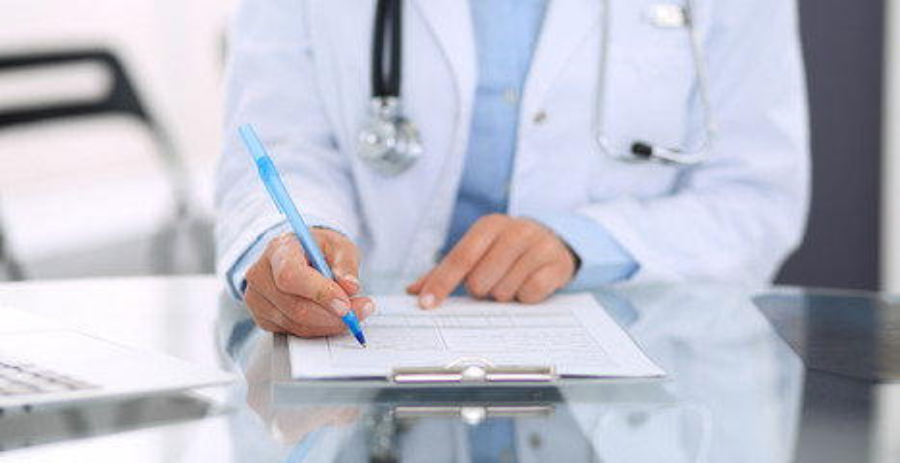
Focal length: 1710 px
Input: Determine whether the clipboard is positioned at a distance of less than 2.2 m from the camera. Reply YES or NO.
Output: YES
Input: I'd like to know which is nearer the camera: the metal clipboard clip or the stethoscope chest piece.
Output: It looks like the metal clipboard clip is nearer.
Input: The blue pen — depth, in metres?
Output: About 1.00 m from the camera.
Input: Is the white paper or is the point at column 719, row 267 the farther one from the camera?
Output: It's the point at column 719, row 267.
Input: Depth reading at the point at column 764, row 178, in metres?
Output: Somewhere near 1.33 m.
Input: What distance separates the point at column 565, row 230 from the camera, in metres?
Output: Close to 1.20 m.
